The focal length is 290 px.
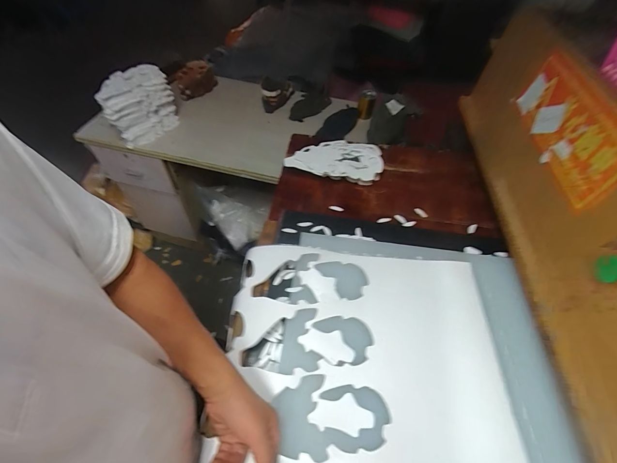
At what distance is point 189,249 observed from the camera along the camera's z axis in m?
1.600

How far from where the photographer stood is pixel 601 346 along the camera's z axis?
41.2 centimetres

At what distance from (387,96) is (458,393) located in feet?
3.211

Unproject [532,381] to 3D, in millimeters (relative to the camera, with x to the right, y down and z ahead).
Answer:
(352, 237, 455)

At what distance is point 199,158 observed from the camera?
1.003m

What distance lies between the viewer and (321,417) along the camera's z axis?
1.436 feet

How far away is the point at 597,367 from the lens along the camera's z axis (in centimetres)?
41.1

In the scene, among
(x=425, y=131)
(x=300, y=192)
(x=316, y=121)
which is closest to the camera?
(x=300, y=192)

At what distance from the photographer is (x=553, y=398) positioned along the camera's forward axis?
43.9 centimetres

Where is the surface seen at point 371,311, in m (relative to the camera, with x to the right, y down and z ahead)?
(0.118, 0.149, 0.541)

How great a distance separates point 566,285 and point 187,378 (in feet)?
2.007

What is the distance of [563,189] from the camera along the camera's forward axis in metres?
0.525

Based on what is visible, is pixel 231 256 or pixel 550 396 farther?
pixel 231 256

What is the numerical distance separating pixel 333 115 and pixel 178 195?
0.732 meters

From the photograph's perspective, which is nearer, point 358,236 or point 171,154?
point 358,236

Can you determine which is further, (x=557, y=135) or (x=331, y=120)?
(x=331, y=120)

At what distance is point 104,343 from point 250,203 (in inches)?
43.19

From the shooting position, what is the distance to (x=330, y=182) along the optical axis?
78.6cm

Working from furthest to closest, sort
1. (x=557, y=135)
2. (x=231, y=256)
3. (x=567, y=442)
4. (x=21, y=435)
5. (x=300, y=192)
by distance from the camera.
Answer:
(x=231, y=256), (x=300, y=192), (x=557, y=135), (x=567, y=442), (x=21, y=435)

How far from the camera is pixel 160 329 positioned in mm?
367

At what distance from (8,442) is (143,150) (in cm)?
106.2

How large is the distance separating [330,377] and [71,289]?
1.251 ft

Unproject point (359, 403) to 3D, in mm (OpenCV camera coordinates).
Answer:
(80, 267, 450)
